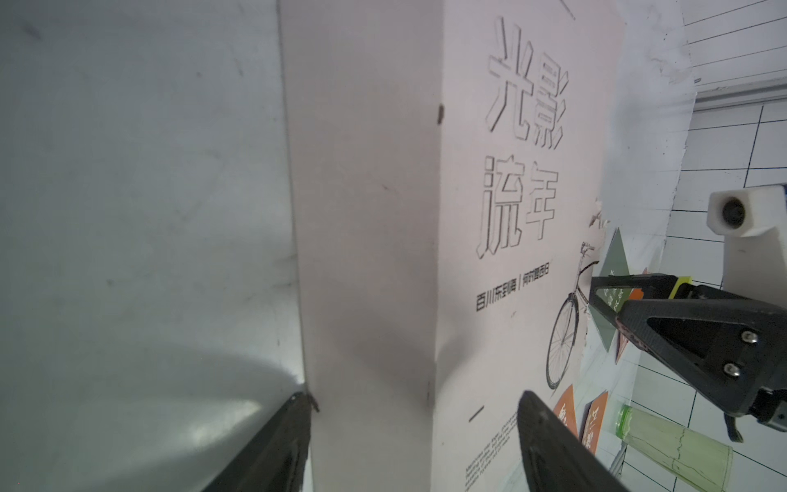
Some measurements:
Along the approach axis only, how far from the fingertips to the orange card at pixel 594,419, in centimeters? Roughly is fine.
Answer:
The orange card at pixel 594,419 is 18 cm ahead.
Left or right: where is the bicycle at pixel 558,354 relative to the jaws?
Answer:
Should be right.
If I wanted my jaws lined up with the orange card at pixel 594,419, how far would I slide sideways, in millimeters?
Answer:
Estimate: 264 mm right.
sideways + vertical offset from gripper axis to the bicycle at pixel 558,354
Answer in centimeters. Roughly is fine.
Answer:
It's 10 cm right and 6 cm down.
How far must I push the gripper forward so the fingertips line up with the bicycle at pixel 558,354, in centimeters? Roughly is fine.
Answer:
Close to 7 cm.
